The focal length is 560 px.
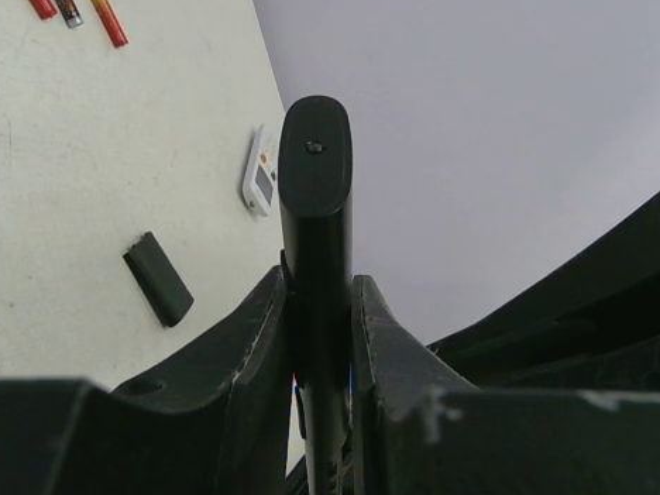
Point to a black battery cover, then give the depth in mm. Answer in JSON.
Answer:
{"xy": [158, 278], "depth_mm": 390}

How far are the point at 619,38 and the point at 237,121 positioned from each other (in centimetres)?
54.5

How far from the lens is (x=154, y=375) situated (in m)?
0.081

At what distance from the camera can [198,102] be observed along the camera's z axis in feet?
1.817

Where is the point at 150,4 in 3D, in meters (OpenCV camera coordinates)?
(-0.169, -0.228, 0.511)

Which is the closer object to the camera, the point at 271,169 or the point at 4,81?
the point at 4,81

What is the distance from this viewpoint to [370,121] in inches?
33.34

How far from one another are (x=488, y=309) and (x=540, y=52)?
0.379 metres

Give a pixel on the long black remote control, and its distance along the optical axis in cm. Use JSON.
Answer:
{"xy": [316, 206], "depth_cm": 9.5}

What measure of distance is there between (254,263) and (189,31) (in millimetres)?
257

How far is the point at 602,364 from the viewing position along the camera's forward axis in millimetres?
147

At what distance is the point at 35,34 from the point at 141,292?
17.9cm

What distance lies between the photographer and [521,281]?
2.606ft

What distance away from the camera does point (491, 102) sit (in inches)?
31.47

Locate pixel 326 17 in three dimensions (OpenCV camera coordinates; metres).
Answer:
(-0.005, -0.365, 0.862)

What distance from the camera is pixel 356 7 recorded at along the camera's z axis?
33.39 inches

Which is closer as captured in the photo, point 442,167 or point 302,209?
point 302,209

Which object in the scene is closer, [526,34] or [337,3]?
[526,34]

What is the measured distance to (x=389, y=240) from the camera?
844 mm
